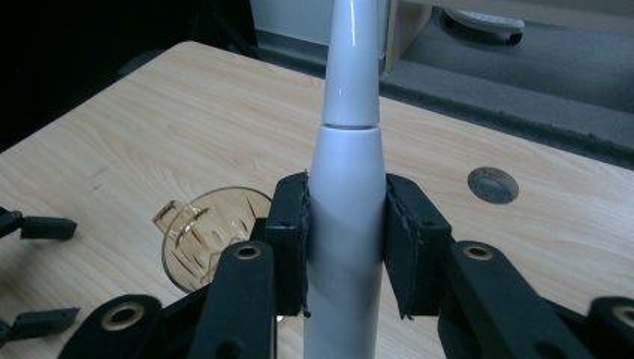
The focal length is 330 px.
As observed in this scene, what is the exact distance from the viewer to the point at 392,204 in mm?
88

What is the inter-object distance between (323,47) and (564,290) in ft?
4.99

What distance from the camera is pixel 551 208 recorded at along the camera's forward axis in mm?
315

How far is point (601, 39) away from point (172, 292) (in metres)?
2.17

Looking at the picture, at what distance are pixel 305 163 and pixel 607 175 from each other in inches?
12.53

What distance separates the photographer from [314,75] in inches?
61.71

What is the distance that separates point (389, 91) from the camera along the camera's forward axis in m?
1.49

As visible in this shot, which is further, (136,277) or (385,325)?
(136,277)

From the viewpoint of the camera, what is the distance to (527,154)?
36.2cm

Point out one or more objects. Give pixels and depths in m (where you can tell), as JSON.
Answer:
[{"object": "round grey cable port", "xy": [494, 184]}, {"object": "mug", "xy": [205, 237], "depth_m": 0.246}]

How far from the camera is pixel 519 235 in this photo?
0.30m

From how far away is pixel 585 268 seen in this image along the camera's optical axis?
0.905 feet

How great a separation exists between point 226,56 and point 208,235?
0.39 m

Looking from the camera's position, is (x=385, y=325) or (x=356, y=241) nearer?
(x=356, y=241)

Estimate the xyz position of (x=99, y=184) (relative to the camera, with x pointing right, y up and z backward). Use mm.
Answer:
(-250, -7, -372)

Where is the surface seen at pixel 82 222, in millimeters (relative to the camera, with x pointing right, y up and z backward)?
(-246, -45, -340)

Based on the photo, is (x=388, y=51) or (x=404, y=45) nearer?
(x=388, y=51)

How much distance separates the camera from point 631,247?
28.5cm
